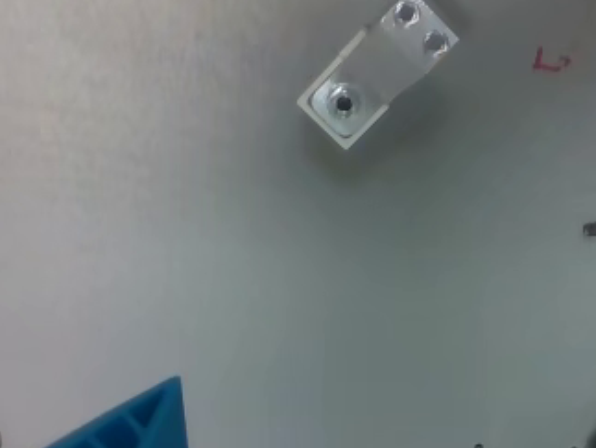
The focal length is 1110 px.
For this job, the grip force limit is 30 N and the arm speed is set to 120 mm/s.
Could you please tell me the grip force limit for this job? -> 30 N
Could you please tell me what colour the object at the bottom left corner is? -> The object at the bottom left corner is blue.
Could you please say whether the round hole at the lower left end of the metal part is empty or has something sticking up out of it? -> The hole looks empty, with nothing sticking up out of it.
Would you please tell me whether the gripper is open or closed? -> Can't tell from this view
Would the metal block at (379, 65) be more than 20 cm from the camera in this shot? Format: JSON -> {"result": true}
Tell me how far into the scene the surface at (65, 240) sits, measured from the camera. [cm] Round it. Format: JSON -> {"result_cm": 40}
